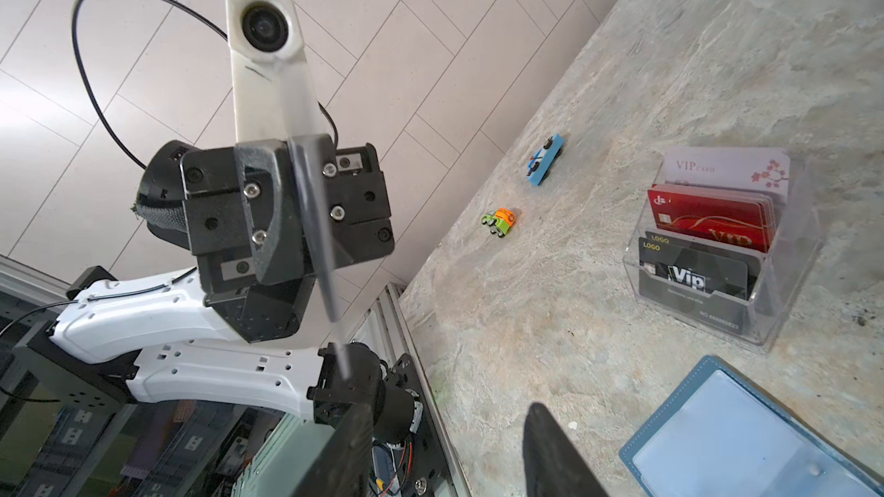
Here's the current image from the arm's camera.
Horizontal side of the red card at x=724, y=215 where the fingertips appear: left
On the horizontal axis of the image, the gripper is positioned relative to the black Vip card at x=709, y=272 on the left.
